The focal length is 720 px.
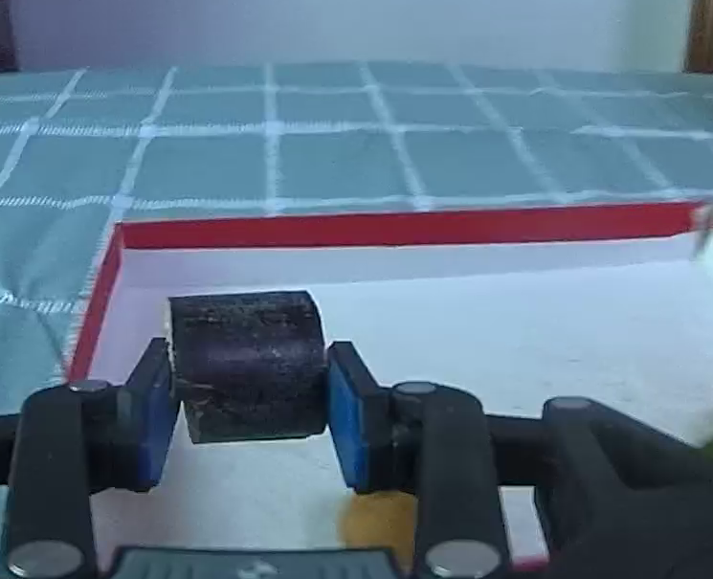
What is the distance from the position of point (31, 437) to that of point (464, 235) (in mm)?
275

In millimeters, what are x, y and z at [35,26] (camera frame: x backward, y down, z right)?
(-1148, -476, -584)

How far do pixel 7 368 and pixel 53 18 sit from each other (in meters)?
1.091

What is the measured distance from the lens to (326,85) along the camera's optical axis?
1.901ft

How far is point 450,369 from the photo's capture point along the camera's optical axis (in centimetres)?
28.8

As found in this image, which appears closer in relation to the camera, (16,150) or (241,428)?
(241,428)

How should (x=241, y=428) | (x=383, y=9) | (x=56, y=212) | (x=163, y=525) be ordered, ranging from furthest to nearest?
1. (x=383, y=9)
2. (x=56, y=212)
3. (x=163, y=525)
4. (x=241, y=428)

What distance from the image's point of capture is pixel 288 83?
58.2 cm

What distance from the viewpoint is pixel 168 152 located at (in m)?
0.452

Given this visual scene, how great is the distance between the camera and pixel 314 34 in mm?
1103

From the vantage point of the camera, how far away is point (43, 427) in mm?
86

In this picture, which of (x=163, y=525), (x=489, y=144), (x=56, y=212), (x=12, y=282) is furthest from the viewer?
(x=489, y=144)

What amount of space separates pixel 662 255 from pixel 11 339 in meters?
0.324

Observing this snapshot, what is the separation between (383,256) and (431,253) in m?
0.023

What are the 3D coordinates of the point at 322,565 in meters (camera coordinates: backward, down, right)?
(-0.065, 0.027, -0.003)

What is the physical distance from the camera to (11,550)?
62 mm

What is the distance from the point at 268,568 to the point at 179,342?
75 mm

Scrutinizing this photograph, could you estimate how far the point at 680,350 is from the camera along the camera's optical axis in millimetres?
302

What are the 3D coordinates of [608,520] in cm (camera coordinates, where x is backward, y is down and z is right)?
(-7.1, 2.5, 2.7)

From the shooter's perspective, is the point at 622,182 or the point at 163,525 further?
the point at 622,182

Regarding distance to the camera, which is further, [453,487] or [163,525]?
[163,525]

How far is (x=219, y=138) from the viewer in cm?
47.4

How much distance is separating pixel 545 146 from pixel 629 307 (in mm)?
197
